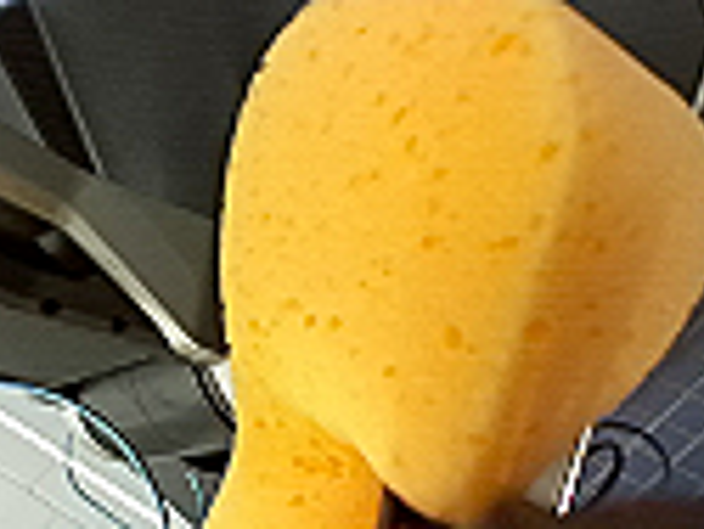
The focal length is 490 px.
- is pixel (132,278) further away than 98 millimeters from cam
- yes
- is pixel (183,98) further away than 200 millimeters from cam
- yes
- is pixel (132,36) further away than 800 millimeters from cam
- no
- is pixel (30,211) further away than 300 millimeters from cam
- no
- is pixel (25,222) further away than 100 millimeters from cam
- yes
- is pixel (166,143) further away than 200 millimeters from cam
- yes
